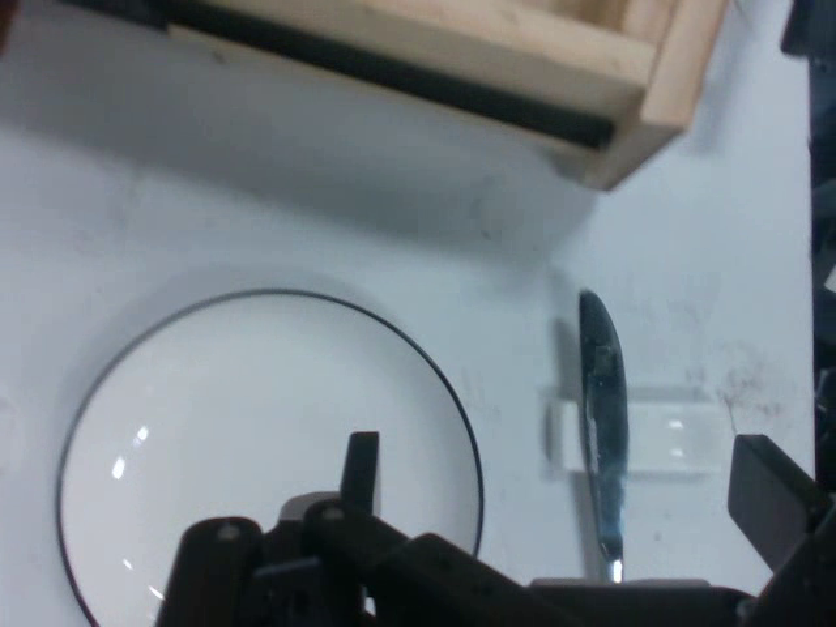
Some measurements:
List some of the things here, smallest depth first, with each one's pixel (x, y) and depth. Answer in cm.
wooden box: [605, 85], 25.9 cm
silver knife: [604, 408], 33.8 cm
white plate: [246, 405], 35.6 cm

